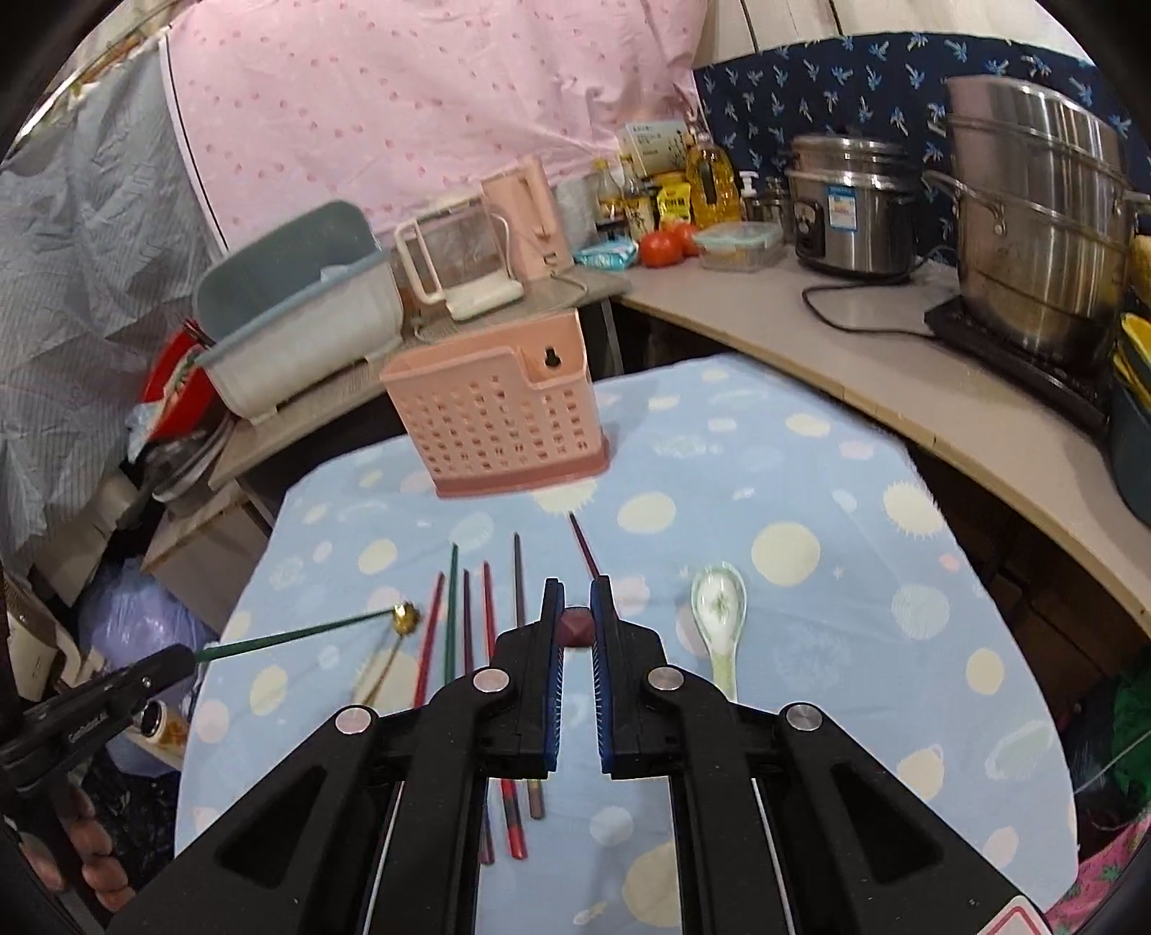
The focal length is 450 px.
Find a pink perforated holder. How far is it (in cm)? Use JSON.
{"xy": [497, 411], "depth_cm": 38.8}
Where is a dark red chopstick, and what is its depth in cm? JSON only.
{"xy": [517, 845], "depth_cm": 18.7}
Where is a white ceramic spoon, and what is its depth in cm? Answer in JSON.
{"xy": [717, 589], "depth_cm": 29.9}
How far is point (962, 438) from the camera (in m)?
0.30
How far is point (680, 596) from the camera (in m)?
0.30
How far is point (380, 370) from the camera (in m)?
0.67
